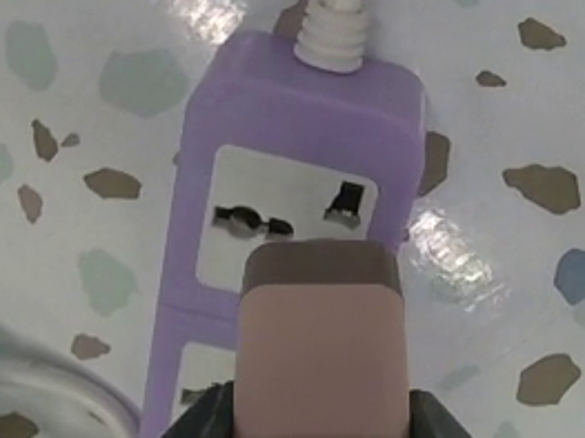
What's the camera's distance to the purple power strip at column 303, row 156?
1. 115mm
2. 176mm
2. 176mm
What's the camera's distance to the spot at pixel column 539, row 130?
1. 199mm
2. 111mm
1. 199mm
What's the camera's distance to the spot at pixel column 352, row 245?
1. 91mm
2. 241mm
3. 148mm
3. 148mm
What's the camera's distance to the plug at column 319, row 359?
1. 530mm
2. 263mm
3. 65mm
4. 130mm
4. 130mm
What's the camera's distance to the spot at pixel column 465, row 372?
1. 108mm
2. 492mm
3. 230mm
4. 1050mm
3. 230mm
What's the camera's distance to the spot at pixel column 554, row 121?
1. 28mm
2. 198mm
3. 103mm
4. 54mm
2. 198mm
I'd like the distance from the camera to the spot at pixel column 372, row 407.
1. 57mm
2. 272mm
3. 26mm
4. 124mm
4. 124mm
